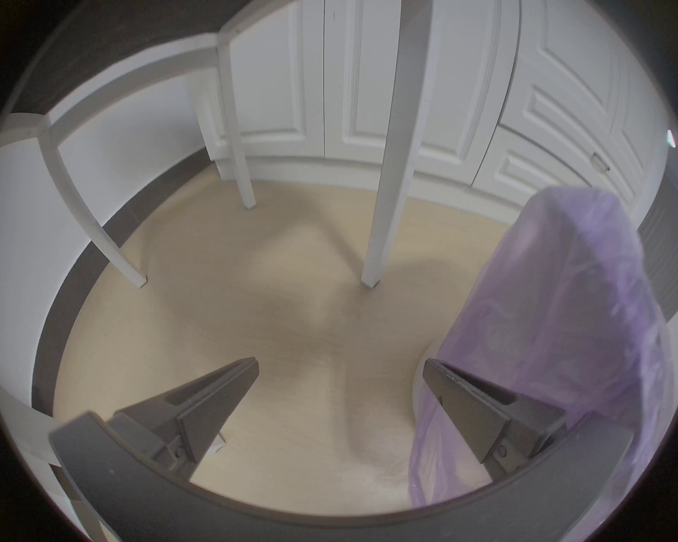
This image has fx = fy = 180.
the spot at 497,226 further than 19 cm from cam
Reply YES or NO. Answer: YES
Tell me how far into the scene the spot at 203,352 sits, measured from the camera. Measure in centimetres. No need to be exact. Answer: It's roughly 22 cm from the lens.
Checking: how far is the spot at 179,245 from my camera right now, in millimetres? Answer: 355 mm or so.
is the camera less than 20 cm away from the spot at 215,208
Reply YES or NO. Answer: NO
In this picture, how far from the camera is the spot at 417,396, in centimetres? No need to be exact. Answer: 20 cm or so.
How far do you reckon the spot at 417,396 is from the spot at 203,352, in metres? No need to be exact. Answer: They're about 0.31 m apart.
